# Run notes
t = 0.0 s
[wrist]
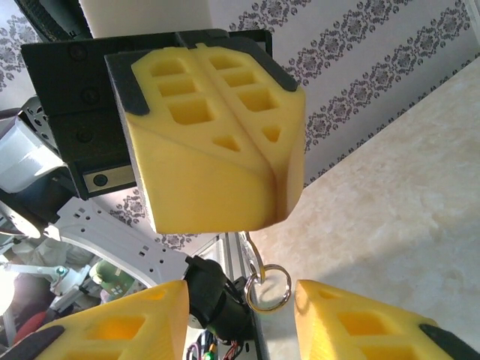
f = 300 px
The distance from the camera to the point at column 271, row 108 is 85 mm.
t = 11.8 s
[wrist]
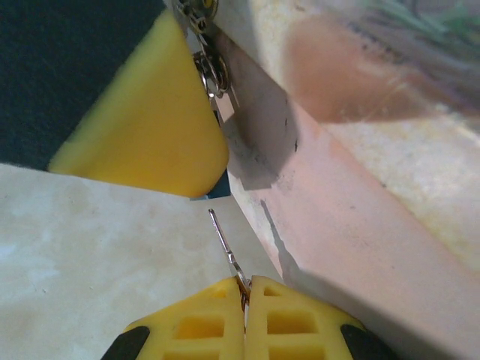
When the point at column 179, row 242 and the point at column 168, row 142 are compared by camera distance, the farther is the point at column 179, row 242.
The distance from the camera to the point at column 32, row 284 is 143 mm.
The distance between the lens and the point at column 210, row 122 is 69 mm.
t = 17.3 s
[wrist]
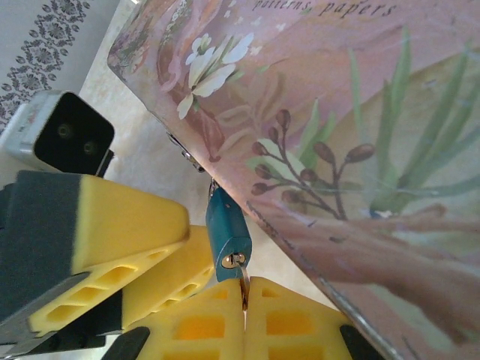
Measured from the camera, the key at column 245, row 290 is 83 mm away.
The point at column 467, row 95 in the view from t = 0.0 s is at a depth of 549 mm.
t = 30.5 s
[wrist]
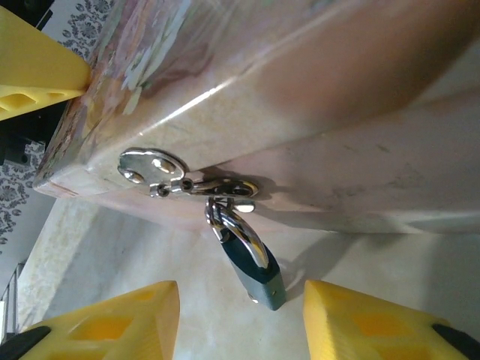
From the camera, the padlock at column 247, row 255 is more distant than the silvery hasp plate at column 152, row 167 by 25 mm.
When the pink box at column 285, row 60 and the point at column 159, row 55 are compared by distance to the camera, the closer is the pink box at column 285, row 60.
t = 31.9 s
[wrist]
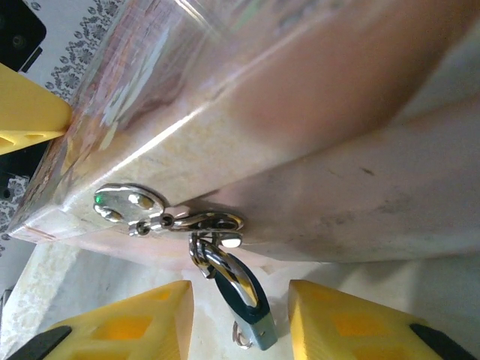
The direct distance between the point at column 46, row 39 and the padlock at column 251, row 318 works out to 682 mm.
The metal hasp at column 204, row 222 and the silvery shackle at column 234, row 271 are 19 mm apart.
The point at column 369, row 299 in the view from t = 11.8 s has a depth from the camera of 61 mm.
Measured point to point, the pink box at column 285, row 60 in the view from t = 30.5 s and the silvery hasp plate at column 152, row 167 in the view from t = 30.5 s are 43 mm apart.
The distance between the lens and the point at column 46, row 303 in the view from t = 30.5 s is 348 mm.
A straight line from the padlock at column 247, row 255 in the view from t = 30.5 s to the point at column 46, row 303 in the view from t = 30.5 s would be 366 mm long.
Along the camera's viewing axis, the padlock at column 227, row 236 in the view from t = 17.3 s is 93 mm out.
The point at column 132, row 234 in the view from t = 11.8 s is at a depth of 154 mm.
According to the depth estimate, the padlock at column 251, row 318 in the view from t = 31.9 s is 90 mm from the camera.
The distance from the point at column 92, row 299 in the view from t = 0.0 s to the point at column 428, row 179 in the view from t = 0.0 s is 1326 mm.
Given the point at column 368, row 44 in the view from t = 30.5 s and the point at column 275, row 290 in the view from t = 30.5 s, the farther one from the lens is the point at column 275, row 290 in the view from t = 30.5 s.
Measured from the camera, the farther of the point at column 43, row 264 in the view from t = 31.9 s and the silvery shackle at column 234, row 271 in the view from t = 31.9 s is the point at column 43, row 264 in the view from t = 31.9 s.
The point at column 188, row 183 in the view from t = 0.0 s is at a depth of 70 mm.
